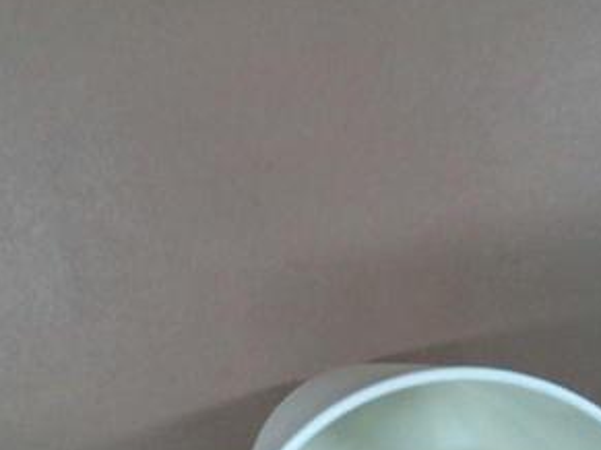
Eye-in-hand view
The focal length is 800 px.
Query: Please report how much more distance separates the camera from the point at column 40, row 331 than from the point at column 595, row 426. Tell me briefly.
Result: 6.7 cm, approximately.
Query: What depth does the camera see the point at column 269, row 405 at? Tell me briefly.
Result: Somewhere near 21.2 cm.
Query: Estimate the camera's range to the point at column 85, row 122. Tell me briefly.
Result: That's 21.5 cm.
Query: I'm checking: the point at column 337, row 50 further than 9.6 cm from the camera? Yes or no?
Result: yes
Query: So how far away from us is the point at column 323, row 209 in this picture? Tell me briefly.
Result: About 21.5 cm from the camera.
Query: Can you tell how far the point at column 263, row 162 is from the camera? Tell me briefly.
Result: The camera is 21.5 cm from the point at column 263, row 162.
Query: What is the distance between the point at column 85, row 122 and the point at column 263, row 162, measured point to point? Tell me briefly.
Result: ~4.9 cm
